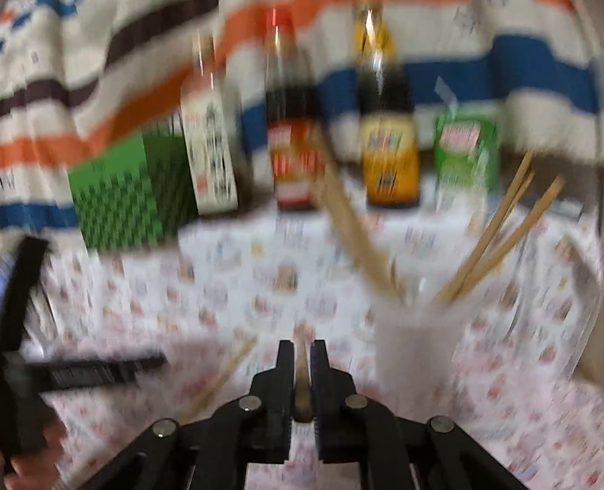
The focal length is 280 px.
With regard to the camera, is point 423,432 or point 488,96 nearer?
point 423,432

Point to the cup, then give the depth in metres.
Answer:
(417, 346), 0.197 metres

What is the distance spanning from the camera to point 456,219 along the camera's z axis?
248 mm

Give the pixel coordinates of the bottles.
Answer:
(288,119)

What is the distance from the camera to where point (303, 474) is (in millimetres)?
153

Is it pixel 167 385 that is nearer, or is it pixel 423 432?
pixel 423 432

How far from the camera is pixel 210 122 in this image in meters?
0.288

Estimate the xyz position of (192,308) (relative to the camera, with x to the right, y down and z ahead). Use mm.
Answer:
(-147, 82, 346)

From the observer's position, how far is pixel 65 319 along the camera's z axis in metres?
0.425

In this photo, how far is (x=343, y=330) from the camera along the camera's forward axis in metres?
0.310

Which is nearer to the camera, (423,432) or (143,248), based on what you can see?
(423,432)

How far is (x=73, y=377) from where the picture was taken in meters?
0.099

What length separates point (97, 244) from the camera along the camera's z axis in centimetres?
32.0

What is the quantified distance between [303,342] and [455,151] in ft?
0.917

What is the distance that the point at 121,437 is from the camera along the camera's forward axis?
0.177m

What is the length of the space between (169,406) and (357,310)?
0.229 m

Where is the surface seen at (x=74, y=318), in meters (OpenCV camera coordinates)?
(-0.492, 0.142, 0.438)

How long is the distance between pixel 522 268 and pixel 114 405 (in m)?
0.480

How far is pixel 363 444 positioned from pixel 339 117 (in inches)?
12.27
